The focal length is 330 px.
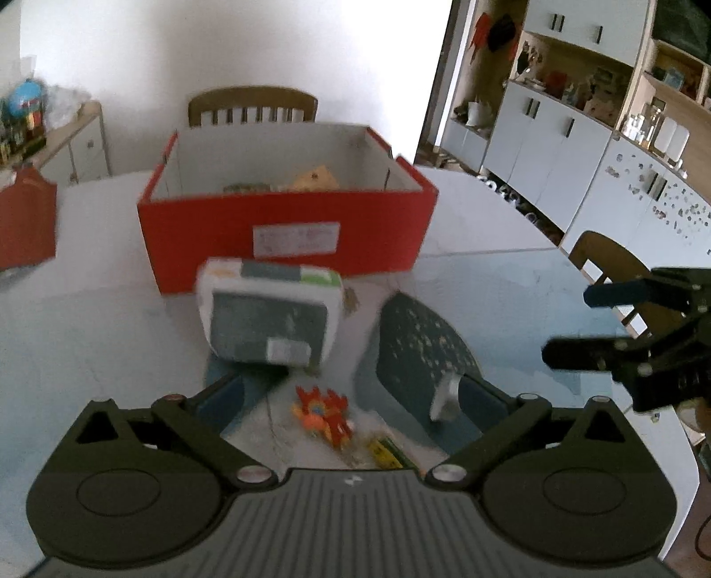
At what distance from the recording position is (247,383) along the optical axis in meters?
0.25

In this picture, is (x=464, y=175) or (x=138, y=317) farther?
(x=464, y=175)

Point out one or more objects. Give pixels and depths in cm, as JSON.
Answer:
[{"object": "tissue pack", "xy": [271, 318], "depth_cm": 24.7}, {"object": "table", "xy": [511, 276], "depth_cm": 41.5}, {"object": "red box", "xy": [285, 231], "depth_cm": 29.1}]

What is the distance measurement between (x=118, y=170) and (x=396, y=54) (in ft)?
3.77

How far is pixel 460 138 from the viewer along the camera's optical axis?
8.679 ft

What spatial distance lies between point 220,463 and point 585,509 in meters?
0.07

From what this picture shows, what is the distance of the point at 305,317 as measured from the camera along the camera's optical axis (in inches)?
9.77

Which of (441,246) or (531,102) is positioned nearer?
(441,246)

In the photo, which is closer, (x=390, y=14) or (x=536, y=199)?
(x=390, y=14)

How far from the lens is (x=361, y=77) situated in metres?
1.06

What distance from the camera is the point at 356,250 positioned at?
33.5 cm

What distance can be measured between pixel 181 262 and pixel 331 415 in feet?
0.63

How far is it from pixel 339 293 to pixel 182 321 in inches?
6.13

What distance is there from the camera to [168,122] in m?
0.94

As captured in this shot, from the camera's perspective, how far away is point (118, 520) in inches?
1.41

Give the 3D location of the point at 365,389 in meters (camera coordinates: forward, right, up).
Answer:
(0.266, 0.012, -0.078)

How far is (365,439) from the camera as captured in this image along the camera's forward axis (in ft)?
0.77

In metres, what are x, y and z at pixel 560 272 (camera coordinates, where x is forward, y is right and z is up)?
(0.449, 0.329, 0.036)
